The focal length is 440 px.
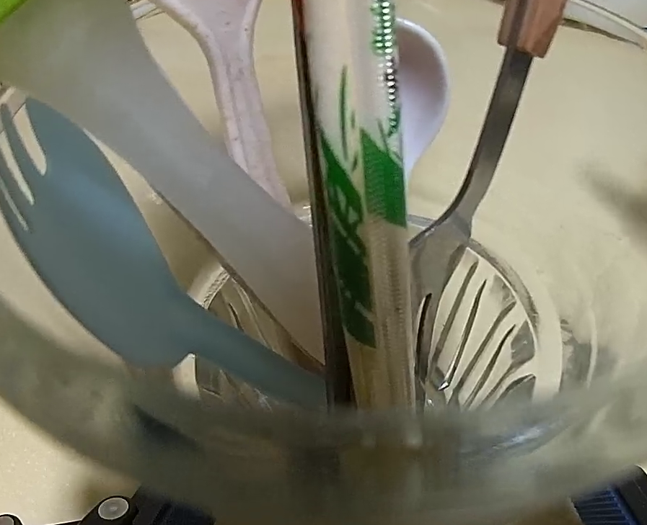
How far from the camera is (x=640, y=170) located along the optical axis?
202 mm

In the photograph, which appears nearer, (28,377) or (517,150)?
(28,377)

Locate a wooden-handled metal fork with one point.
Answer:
(483, 171)

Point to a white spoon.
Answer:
[425,78]

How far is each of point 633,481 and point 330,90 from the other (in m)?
0.092

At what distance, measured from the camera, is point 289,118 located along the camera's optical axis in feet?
0.775

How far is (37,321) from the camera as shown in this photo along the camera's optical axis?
0.155m

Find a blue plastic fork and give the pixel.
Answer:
(101,243)

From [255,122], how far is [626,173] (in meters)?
0.219

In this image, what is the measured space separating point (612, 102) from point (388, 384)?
303 millimetres

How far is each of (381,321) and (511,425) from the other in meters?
0.074

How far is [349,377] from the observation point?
0.075 metres

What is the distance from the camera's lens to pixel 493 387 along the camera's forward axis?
4.88 inches

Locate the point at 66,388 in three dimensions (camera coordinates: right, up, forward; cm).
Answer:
(-9.2, -4.1, 13.2)

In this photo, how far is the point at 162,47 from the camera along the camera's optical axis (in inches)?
13.37

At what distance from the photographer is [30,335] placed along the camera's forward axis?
0.492 feet

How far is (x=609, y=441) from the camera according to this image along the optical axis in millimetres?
107

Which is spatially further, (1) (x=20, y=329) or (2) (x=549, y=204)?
(2) (x=549, y=204)

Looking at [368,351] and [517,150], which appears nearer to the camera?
[368,351]

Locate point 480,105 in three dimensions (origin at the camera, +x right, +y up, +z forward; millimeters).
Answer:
(90, 96, 241)
